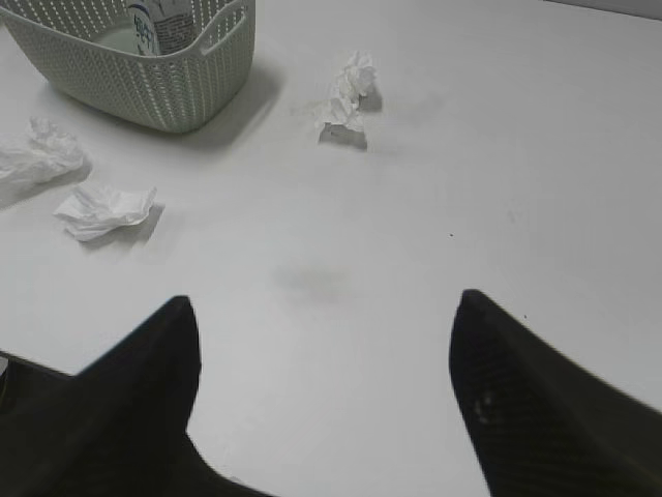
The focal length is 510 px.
The nearer to the camera, of point (90,242) and point (508,120), is point (90,242).
Judging by eye, point (271,308) is 35.1 cm from the camera.
The vector from point (90,242) to point (271,308) has a length of 15.1 cm.
